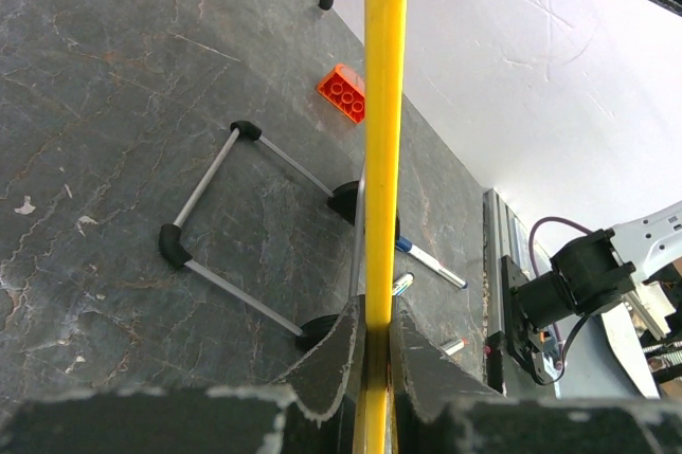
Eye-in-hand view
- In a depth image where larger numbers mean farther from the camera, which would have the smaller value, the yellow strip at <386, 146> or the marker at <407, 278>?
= the yellow strip
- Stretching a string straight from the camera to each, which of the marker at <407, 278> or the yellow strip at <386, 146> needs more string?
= the marker
